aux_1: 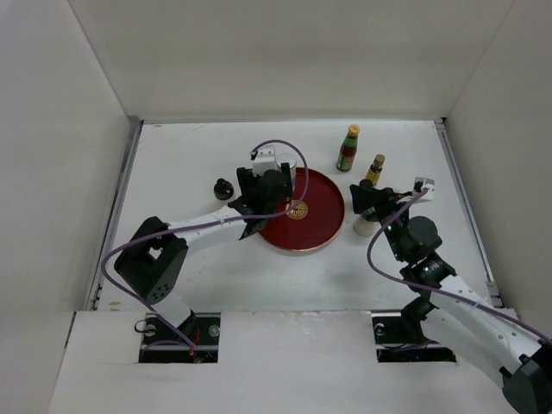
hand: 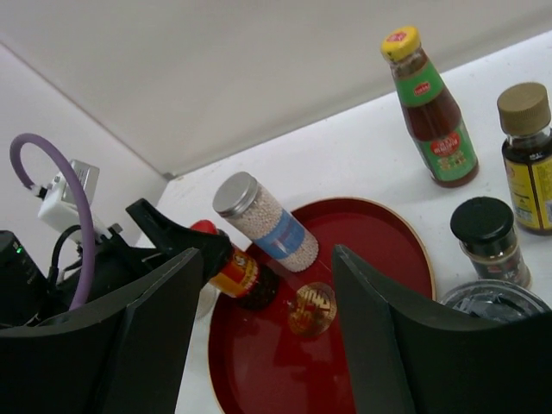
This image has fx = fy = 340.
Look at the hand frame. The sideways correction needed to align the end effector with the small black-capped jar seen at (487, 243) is 152 mm to the right.
